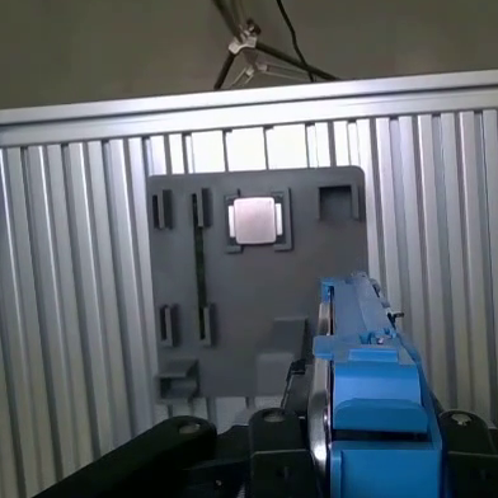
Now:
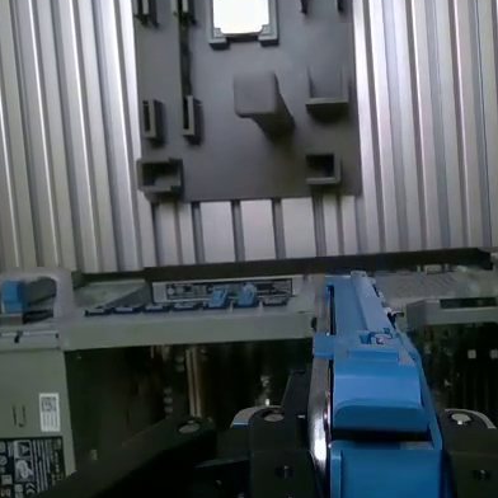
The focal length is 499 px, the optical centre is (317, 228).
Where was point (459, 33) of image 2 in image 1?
[470, 236]
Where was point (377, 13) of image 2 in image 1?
[390, 216]
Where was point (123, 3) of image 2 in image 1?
[138, 205]
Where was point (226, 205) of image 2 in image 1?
[241, 401]
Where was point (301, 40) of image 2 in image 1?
[314, 249]
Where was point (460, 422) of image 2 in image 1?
on the gripper
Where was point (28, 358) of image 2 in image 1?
out of view
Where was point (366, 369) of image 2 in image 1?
on the gripper
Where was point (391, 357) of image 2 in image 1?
on the gripper
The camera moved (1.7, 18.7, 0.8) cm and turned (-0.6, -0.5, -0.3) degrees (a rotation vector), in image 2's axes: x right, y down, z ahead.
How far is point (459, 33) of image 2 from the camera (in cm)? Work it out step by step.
Same point in image 1: (470, 236)
Lens distortion: small
With the camera's turn undone = (470, 236) rotated by (0.6, 0.5, 0.3) degrees = (475, 232)
Disparity in y = 232 - 33 = 199 px
Pixels from centre = 232 - 228 = 4 px
Depth = (focal length * move down - pixels from centre * move ahead) / disparity = (499 * 18.7 - 4 * 0.8) / 199 = (9331.3 - 3.2) / 199 = 9328.1 / 199 = 46.9 cm
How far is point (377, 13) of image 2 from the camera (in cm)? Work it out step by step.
Same point in image 1: (390, 216)
Lens distortion: small
With the camera's turn undone = (390, 216) rotated by (0.6, 0.5, 0.3) degrees = (395, 211)
Disparity in y = 211 - 13 = 198 px
Pixels from centre = 211 - 228 = -17 px
Depth = (focal length * move down - pixels from centre * move ahead) / disparity = (499 * 18.7 - (-17) * 0.8) / 198 = (9331.3 - (-13.6)) / 198 = 9344.9 / 198 = 47.2 cm
